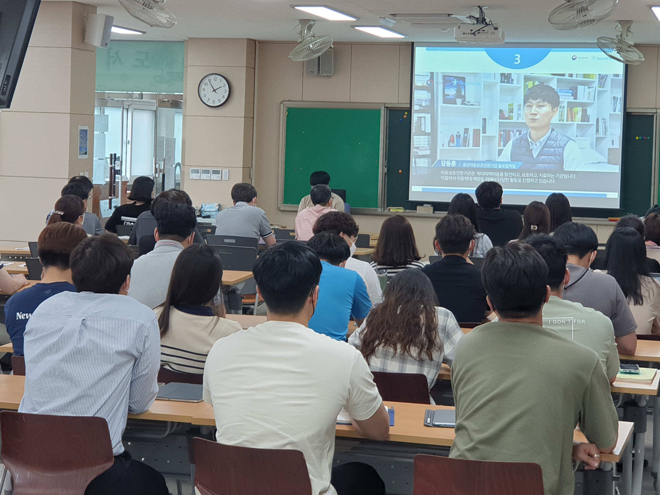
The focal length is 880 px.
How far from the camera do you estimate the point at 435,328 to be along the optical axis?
332 centimetres

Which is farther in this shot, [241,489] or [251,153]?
[251,153]

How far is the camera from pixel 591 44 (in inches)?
400

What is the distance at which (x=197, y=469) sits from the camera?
7.87 ft

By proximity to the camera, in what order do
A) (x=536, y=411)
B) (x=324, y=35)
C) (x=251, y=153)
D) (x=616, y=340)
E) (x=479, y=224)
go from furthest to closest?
1. (x=251, y=153)
2. (x=324, y=35)
3. (x=479, y=224)
4. (x=616, y=340)
5. (x=536, y=411)

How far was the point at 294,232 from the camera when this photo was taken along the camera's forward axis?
31.0ft

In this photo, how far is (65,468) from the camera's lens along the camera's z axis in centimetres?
259

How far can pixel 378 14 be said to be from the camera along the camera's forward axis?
339 inches

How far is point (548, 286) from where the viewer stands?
230 cm

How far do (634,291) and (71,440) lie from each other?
2888 mm

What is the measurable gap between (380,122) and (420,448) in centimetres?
846

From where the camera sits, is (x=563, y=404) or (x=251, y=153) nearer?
(x=563, y=404)

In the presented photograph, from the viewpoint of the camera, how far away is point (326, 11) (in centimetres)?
858

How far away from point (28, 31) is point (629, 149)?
722cm

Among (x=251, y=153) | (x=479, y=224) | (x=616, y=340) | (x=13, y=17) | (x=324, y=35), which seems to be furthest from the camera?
(x=251, y=153)

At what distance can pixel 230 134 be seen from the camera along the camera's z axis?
11108 mm

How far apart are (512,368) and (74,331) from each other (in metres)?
1.29

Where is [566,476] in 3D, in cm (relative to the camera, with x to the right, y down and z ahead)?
(60, 58, 224)

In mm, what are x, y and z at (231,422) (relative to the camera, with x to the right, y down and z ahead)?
(-260, 462, 2332)

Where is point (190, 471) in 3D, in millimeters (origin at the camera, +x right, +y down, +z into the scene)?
(-467, 751, 2956)

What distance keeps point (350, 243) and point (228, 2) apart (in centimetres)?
378

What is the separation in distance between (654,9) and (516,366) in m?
6.44

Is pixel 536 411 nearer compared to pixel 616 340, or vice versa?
pixel 536 411
